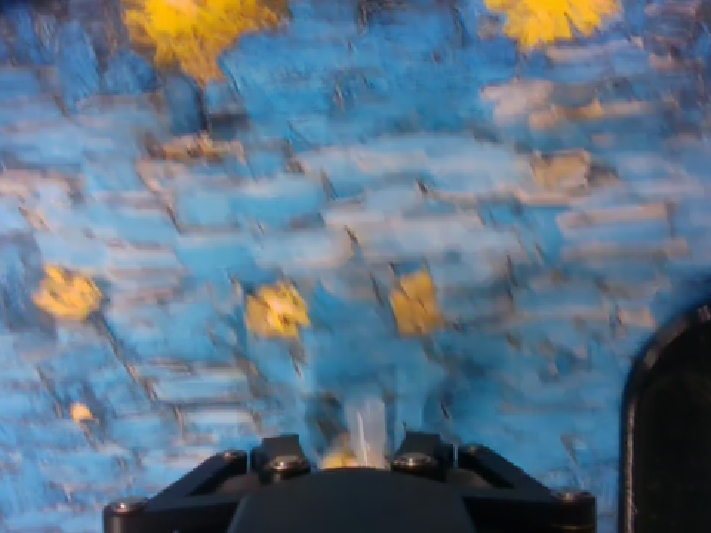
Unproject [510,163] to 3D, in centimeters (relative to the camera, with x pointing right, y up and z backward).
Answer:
(5.7, 3.8, -24.6)

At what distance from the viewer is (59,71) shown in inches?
9.44

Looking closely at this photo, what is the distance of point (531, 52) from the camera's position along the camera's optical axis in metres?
0.238

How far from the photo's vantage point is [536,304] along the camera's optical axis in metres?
0.256

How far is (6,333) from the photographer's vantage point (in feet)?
0.859

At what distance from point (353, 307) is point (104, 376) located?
10.2 cm

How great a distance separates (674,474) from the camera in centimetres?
25.7

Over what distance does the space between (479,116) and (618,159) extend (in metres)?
0.054

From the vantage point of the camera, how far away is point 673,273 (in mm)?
253

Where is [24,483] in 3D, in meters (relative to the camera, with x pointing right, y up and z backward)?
(-0.134, -0.088, -0.274)

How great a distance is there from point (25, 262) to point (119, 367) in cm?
5.3

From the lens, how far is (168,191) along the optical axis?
0.250 metres

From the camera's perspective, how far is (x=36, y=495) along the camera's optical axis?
0.904ft

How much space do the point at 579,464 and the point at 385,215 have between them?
0.127m

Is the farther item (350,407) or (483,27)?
(350,407)

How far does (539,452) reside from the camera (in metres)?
0.269

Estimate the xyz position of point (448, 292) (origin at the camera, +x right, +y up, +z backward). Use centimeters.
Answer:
(3.6, -1.0, -25.6)

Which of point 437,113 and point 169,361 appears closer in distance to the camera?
point 437,113

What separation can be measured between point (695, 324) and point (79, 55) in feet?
0.795

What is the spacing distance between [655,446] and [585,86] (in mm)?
138

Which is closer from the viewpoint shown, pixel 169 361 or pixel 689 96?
pixel 689 96
